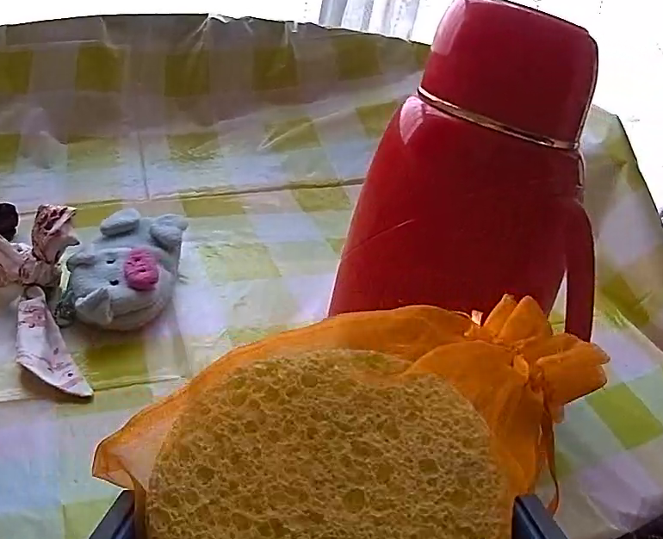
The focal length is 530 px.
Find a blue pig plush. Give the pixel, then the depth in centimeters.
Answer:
(127, 270), 32.0 centimeters

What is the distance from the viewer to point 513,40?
23.1 cm

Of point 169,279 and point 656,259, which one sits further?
point 656,259

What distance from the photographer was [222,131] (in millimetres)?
603

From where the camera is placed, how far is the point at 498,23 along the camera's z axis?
231 mm

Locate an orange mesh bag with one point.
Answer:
(329,522)

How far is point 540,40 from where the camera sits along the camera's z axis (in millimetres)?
230

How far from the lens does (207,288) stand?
37.9cm

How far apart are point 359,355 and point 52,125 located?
0.546m

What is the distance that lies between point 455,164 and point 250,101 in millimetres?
438

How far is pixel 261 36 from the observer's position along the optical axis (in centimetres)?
61.9

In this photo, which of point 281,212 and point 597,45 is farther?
point 281,212

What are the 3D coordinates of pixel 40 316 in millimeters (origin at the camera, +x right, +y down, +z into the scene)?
(-184, 24, 301)

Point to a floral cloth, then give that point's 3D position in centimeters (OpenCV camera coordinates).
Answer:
(19, 279), at (-21.2, -0.1, 31.9)

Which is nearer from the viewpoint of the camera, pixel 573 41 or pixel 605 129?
pixel 573 41

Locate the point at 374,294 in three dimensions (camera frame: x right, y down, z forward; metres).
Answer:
(0.023, 0.013, 0.290)

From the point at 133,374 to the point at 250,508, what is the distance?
220 millimetres

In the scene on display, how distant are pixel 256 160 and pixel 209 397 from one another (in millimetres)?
489

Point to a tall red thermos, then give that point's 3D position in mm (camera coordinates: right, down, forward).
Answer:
(475, 167), at (68, -50, 245)

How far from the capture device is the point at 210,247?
0.431 meters

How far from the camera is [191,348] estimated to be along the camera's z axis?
320 millimetres
